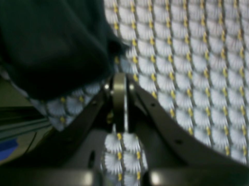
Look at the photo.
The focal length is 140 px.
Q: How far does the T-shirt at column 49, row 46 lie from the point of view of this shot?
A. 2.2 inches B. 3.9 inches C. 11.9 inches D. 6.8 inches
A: D.
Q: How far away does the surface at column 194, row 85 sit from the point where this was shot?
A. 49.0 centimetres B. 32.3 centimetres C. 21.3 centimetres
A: C.
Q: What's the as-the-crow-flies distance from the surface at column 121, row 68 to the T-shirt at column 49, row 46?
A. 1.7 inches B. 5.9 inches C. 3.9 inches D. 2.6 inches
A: C.
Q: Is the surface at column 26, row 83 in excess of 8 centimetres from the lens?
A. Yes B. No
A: A.
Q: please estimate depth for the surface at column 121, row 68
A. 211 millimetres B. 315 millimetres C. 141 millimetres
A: A.
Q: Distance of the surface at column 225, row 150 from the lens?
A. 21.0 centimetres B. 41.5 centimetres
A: A.
